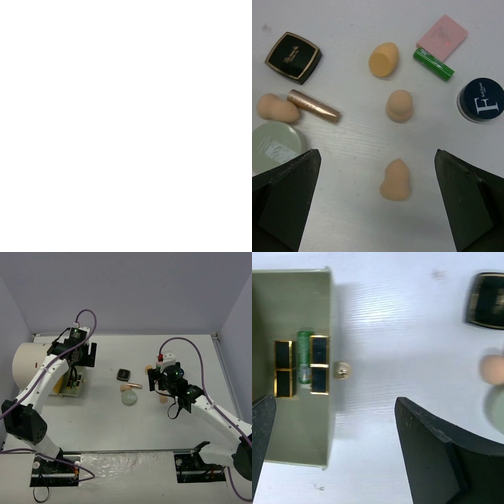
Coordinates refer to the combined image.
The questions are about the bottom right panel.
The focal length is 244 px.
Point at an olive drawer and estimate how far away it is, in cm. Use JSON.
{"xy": [287, 431], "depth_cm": 31.7}
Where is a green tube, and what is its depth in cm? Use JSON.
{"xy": [304, 338], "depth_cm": 29.9}
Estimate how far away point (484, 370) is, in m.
0.312
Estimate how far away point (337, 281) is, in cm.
32.8
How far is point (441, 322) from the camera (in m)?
0.321
